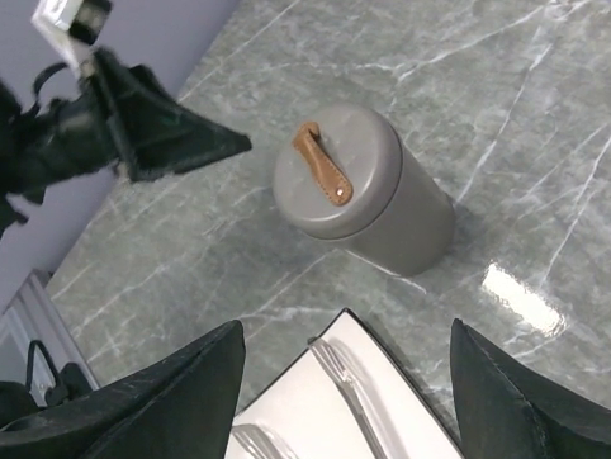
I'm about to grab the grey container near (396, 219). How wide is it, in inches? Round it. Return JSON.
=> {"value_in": 4}
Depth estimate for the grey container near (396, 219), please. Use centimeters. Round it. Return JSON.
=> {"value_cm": 38}
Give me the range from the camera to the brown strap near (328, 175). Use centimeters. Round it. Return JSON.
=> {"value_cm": 36}
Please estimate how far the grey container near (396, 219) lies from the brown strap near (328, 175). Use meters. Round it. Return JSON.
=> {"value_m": 0.06}
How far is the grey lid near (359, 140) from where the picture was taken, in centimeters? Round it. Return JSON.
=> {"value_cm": 36}
